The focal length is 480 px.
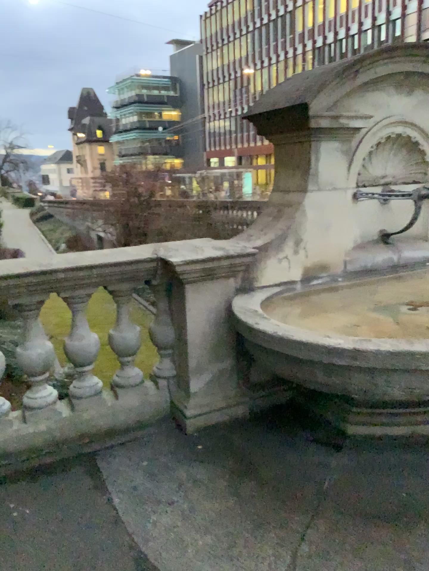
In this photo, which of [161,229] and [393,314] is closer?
[161,229]

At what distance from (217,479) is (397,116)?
252 cm

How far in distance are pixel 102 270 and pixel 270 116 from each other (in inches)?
56.1

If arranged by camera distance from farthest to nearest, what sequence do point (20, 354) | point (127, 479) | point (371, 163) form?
1. point (371, 163)
2. point (20, 354)
3. point (127, 479)

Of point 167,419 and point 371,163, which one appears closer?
point 167,419

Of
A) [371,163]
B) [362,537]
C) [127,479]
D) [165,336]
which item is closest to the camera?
[362,537]

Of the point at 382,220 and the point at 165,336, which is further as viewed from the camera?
the point at 382,220

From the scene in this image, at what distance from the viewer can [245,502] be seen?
2209mm

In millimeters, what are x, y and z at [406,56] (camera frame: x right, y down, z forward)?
(1178, -1365, 2904)

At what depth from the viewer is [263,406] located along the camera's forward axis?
2.96m

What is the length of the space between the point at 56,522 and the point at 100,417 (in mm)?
704

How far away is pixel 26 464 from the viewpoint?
2.54m

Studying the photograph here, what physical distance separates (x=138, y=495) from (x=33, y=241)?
1.42 metres

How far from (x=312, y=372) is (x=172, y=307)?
1.02m

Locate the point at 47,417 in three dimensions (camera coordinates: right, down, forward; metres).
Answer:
(-0.93, 0.77, 2.66)

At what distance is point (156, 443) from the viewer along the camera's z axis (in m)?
2.70

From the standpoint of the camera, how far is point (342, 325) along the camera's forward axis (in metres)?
3.11

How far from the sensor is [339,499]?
2.20 meters

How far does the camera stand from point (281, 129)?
2.96 metres

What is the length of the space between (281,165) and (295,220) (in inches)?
15.0

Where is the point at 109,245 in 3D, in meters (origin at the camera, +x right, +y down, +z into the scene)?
(-0.62, -0.20, 2.85)

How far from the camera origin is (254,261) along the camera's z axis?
2.80 m

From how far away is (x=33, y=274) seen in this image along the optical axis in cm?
239
